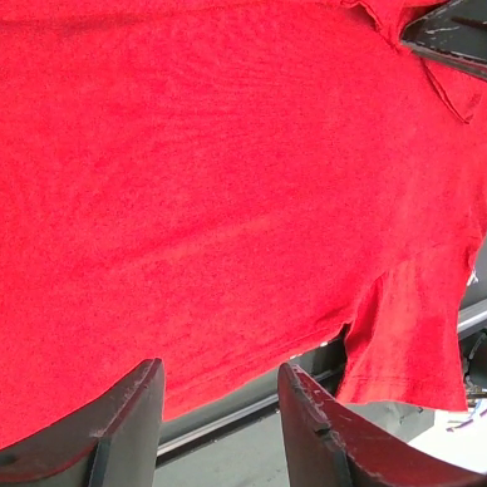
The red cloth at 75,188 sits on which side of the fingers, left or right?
left
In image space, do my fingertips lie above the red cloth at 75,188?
no
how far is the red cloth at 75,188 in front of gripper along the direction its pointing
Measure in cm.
~13.1 centimeters
